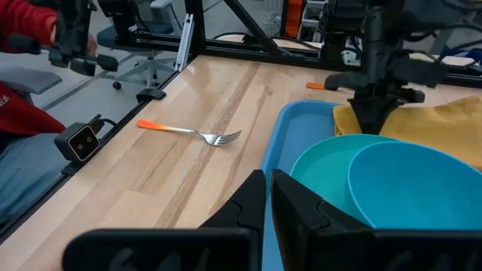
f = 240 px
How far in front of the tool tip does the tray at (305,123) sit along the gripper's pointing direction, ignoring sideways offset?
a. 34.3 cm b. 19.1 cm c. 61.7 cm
a
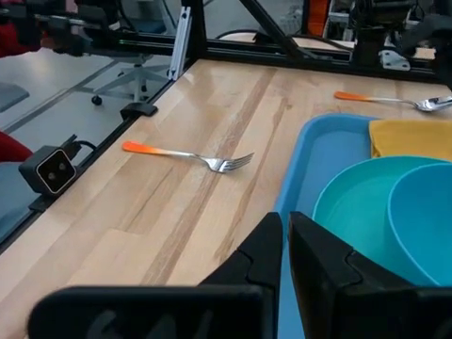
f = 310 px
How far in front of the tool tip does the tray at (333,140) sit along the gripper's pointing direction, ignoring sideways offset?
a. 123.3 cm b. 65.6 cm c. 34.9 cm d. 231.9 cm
c
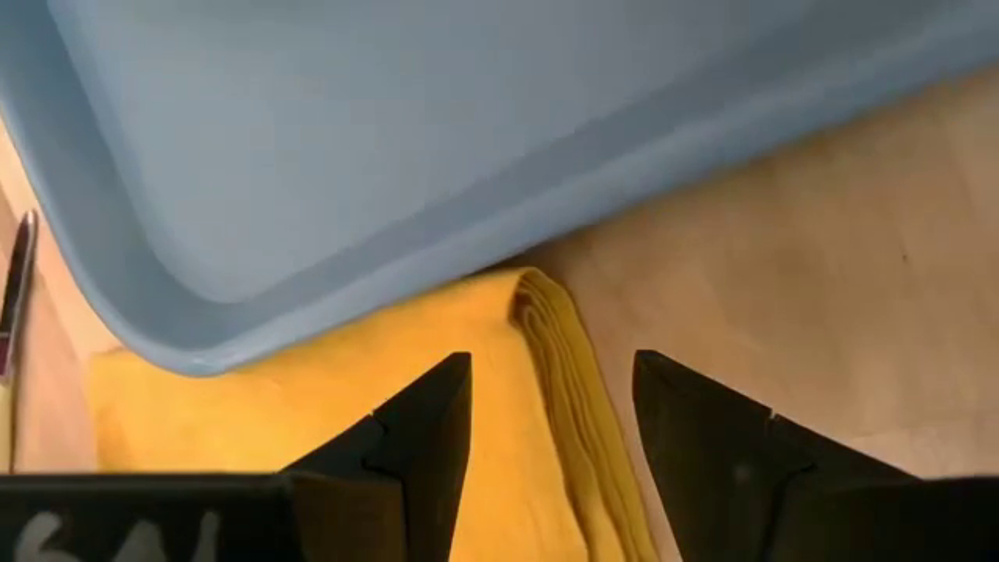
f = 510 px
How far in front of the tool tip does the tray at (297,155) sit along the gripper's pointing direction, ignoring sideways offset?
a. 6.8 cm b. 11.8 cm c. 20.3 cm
a
